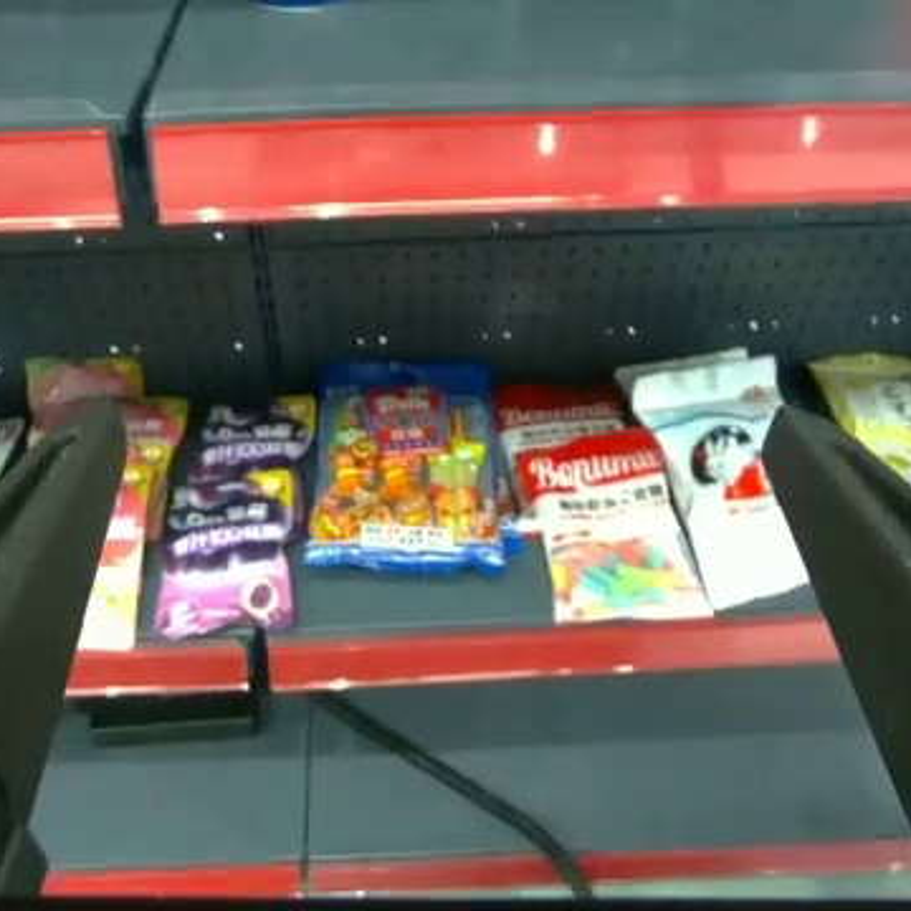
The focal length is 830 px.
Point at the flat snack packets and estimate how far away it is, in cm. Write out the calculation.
Location: (416, 482)
Endpoints: (315, 468), (497, 468)
Span in the image = 497 - 315 = 182 px
Real span ≈ 15.5 cm
Distance = focal length * real span / span in the image = 830 * 15.5 / 182 = 70.7 cm
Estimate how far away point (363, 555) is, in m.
0.652
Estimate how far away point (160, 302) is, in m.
0.755
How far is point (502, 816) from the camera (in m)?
0.904
